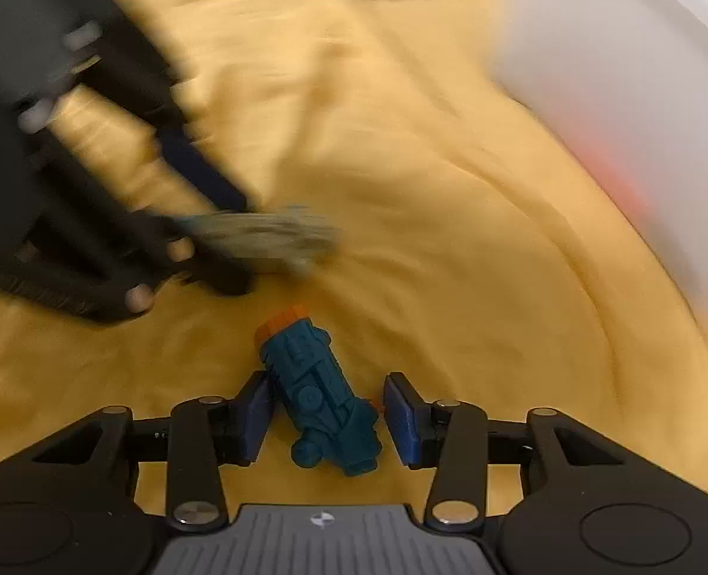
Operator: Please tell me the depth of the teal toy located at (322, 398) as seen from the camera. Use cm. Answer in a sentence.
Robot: The camera depth at the teal toy located at (322, 398) is 12.7 cm.
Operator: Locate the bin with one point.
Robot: (659, 79)
